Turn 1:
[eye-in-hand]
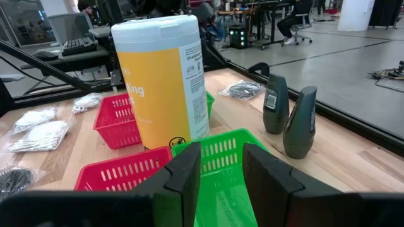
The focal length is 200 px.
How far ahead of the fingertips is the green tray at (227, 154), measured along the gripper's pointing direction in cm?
17
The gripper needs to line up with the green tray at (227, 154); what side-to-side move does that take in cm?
3 right
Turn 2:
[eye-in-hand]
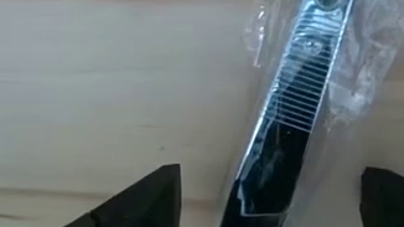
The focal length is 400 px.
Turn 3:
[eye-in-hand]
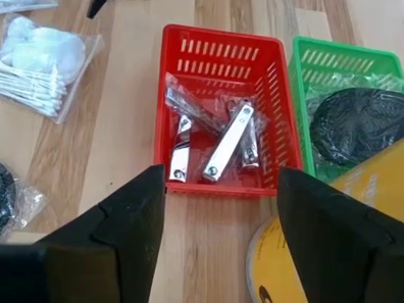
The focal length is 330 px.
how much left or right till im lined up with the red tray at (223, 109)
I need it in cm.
2 right
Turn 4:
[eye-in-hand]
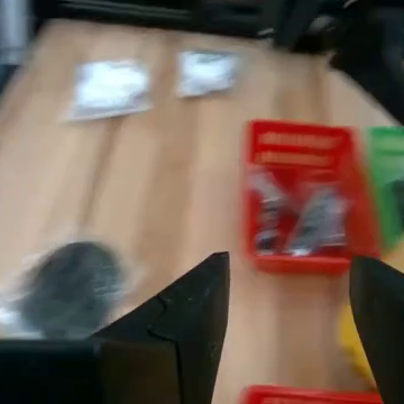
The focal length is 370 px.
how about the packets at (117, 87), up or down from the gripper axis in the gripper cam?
up
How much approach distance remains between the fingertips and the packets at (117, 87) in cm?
35
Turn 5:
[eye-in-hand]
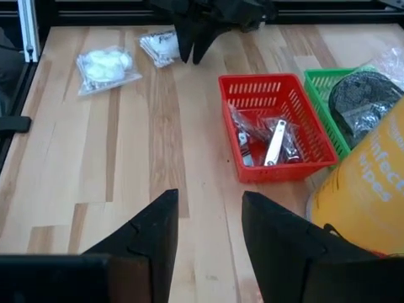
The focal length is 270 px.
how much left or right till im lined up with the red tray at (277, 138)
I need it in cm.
11 right
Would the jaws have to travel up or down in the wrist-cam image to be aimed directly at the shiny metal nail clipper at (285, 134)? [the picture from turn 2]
up
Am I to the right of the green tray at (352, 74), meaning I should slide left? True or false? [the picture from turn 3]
False
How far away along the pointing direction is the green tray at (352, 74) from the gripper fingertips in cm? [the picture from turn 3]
24
